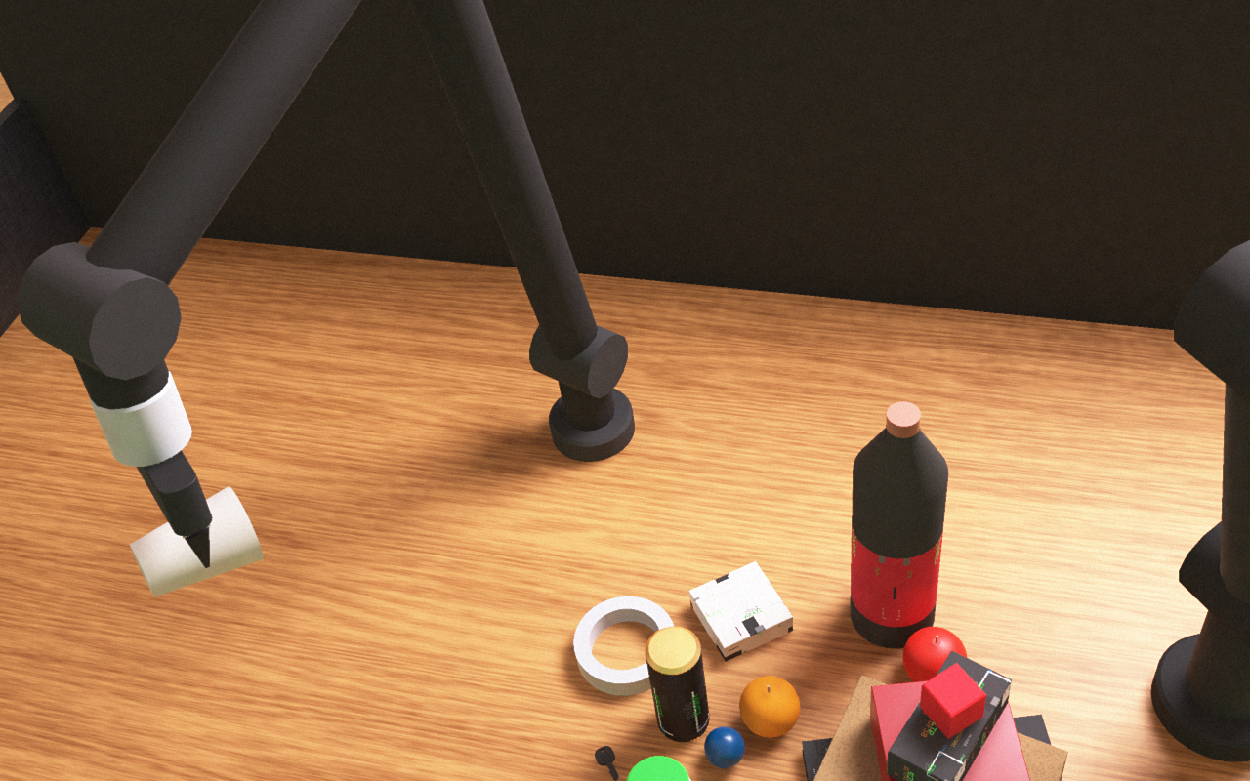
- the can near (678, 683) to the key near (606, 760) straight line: 0.14 metres
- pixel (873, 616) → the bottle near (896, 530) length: 0.15 metres
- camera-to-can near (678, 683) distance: 1.25 metres
